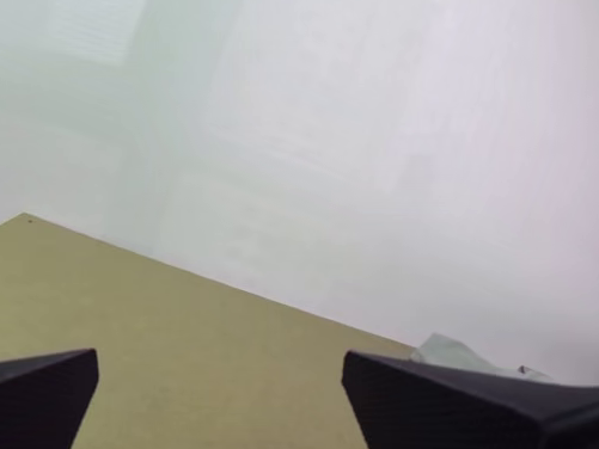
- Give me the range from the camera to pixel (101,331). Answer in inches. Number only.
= 13
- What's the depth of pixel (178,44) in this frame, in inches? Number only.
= 19
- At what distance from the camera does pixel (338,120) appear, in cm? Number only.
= 56
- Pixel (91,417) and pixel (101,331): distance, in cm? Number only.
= 11
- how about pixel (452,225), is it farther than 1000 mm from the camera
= no
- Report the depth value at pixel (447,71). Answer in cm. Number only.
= 57
